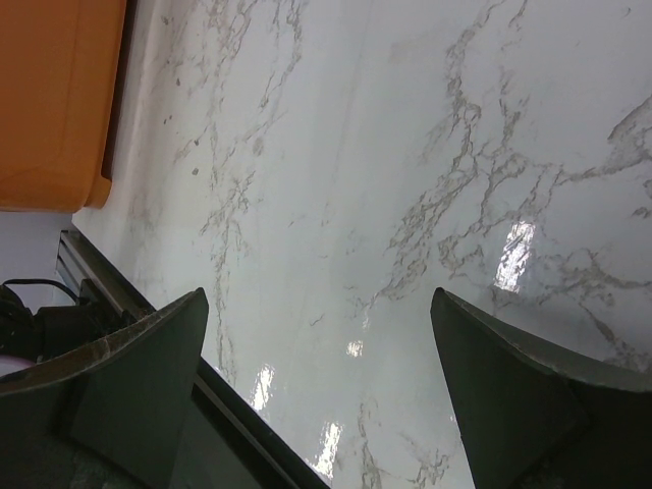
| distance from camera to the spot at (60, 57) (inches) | 17.2 |
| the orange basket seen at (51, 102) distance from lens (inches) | 17.3 |
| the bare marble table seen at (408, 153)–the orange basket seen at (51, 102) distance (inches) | 17.4 |
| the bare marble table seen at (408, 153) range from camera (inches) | 7.3 |
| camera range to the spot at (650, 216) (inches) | 4.7 |
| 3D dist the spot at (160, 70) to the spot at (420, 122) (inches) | 13.5 |
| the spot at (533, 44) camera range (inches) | 5.8 |
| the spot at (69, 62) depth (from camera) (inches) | 17.5 |
